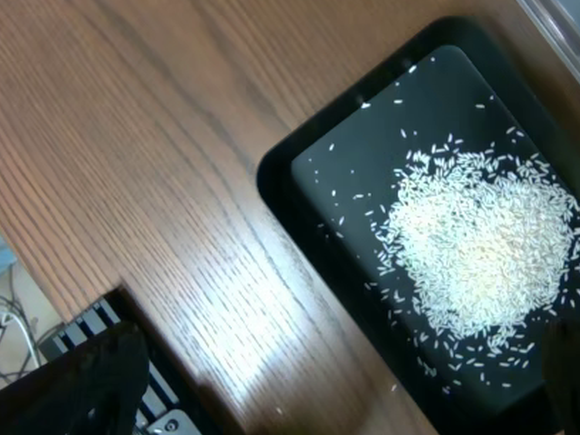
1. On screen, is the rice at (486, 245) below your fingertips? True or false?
false
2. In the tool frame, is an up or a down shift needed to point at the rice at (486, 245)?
down
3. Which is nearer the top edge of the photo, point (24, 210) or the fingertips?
point (24, 210)
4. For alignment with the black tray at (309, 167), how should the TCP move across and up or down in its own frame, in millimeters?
left by 24; down by 75
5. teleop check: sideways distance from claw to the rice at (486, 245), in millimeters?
right by 110
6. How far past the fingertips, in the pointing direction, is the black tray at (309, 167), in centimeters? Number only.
25.5
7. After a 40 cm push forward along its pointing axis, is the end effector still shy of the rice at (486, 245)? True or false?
false
